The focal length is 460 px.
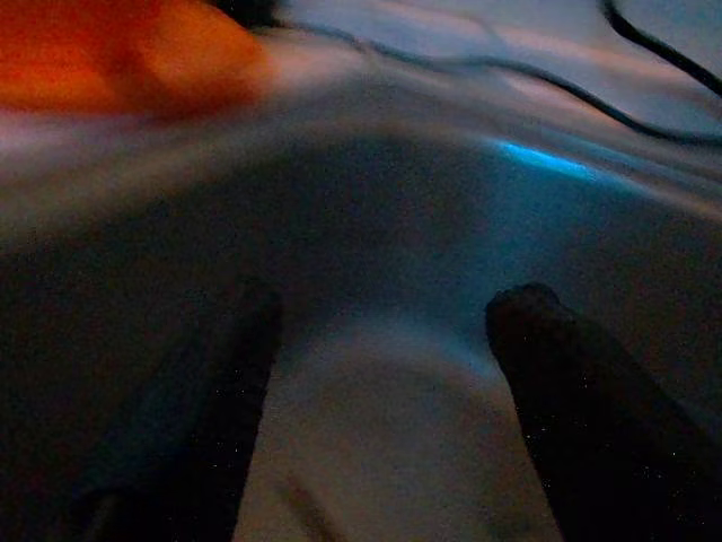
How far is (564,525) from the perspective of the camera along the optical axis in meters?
0.071

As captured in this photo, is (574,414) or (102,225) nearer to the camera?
(574,414)

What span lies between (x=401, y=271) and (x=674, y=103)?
0.655ft

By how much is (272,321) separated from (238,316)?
14 mm

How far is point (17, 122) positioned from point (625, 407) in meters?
0.242

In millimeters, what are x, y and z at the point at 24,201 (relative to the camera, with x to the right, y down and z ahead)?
(-115, -22, 153)

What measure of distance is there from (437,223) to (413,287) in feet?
0.173

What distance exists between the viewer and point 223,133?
0.217m

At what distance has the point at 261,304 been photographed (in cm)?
8.9

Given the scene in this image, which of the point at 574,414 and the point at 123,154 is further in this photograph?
the point at 123,154

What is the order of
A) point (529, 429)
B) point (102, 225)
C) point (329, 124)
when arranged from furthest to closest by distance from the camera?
point (329, 124)
point (102, 225)
point (529, 429)

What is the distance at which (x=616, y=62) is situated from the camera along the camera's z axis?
28.7 cm

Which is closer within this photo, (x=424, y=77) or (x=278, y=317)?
(x=278, y=317)

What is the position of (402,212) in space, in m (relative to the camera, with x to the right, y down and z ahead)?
(0.027, -0.034, 0.290)

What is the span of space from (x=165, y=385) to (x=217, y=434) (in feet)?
0.033

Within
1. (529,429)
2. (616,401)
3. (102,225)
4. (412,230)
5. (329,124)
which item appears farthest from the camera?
(412,230)

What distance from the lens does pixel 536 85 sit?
0.319 metres

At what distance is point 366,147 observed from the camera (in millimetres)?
267

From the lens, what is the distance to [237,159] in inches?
8.45

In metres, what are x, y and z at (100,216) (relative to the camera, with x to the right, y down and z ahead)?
(-0.099, -0.018, 0.170)

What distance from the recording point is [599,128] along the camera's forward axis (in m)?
0.278

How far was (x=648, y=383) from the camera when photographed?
0.065 metres

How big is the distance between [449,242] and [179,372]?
0.821 feet
